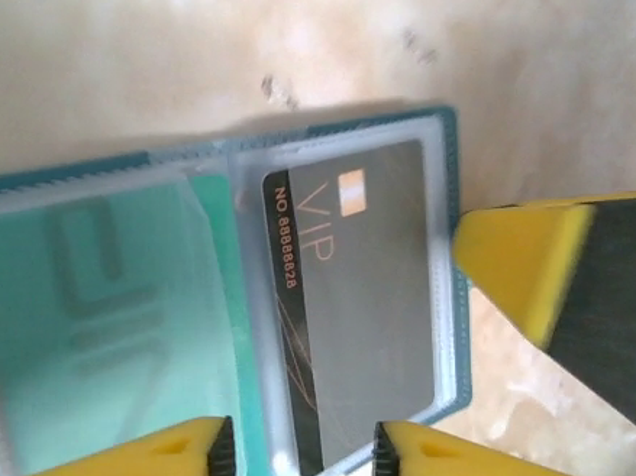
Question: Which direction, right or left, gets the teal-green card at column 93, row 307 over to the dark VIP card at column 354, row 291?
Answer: right

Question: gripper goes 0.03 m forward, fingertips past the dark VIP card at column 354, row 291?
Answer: no

